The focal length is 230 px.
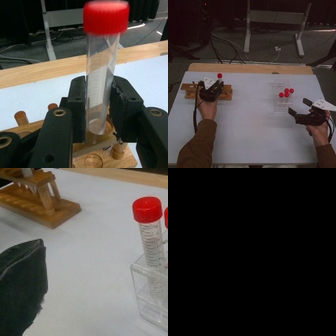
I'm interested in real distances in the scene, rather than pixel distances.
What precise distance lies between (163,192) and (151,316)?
280 mm

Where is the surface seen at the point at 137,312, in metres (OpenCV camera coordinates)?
(0.056, 0.064, 0.241)

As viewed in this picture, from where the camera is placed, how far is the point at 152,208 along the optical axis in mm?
150

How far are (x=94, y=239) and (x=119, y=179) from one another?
0.864 feet

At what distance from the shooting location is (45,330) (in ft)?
0.853

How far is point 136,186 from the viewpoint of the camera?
463 mm

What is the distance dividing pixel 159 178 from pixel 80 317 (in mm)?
391

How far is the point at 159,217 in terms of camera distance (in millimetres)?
156

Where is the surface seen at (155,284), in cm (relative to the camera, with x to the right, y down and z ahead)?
(5.9, 2.7, 18.6)

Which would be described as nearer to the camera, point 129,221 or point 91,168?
point 129,221

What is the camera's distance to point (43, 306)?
11.24 inches

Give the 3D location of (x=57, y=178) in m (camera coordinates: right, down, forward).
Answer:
(-0.065, -0.185, 0.598)

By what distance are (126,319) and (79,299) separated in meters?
0.064

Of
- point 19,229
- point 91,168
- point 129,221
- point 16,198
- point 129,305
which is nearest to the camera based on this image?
point 129,305

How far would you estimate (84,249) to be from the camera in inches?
13.62

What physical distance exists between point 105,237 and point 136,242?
0.052 m

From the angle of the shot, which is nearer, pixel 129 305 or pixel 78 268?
pixel 129 305

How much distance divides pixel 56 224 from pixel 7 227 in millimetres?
101

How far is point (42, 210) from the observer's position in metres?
0.445

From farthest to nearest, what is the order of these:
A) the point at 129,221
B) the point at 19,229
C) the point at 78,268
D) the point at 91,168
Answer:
the point at 91,168
the point at 19,229
the point at 129,221
the point at 78,268

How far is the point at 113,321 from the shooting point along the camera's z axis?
24.2 centimetres

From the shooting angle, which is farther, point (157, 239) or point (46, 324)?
point (46, 324)

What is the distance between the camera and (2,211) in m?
0.517
